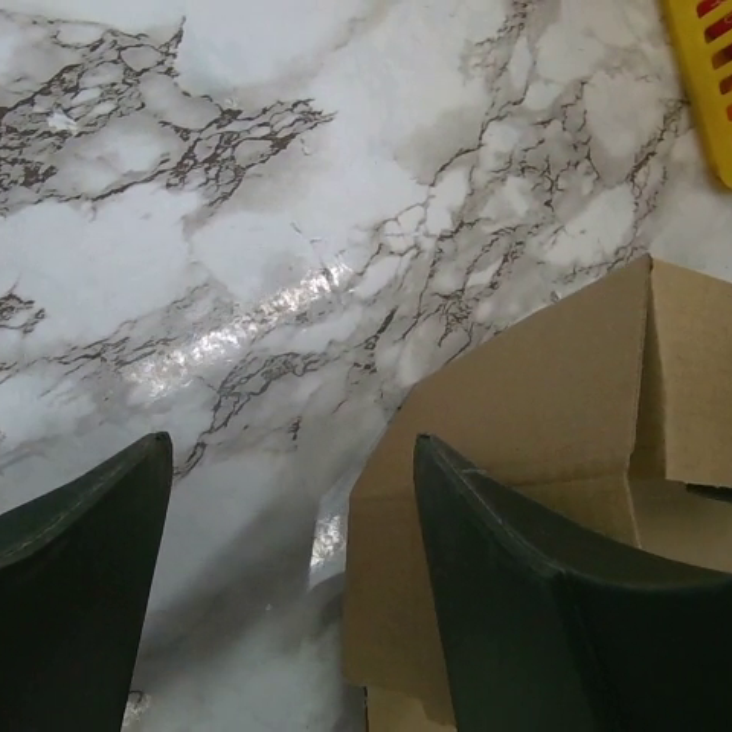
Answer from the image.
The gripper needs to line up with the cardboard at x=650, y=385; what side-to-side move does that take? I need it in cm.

7.8 centimeters right

